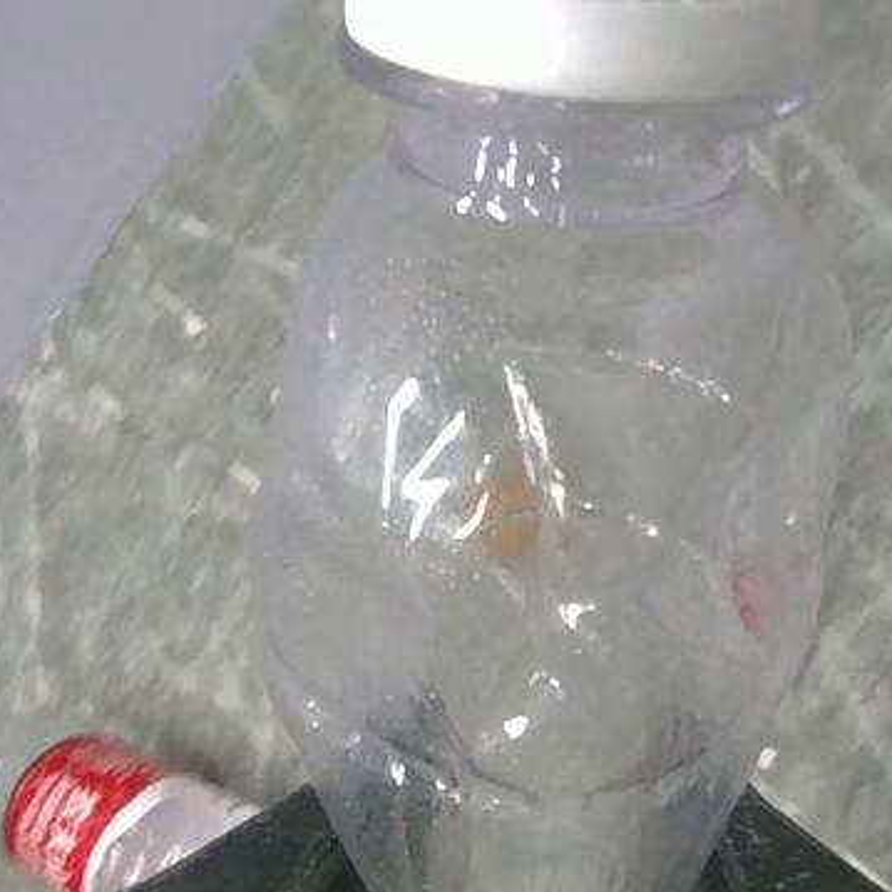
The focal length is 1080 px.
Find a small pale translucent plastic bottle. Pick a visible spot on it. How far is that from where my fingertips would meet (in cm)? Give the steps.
Where the fingertips would meet: at (554, 729), depth ≈ 14.9 cm
Small pale translucent plastic bottle: at (108, 818), depth ≈ 40.1 cm
Forward = object depth − fingertip depth = 40.1 − 14.9 = 25.2 cm
Right of the fingertips ≈ -17.8 cm
Down from the fingertips ≈ 6.3 cm
Straight-line distance = √(forward² + right² + down²) = √(25.2² + (-17.8)² + 6.3²) = 31.5 cm
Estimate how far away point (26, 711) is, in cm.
50.7
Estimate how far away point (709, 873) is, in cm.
9.3
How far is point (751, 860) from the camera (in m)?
0.09
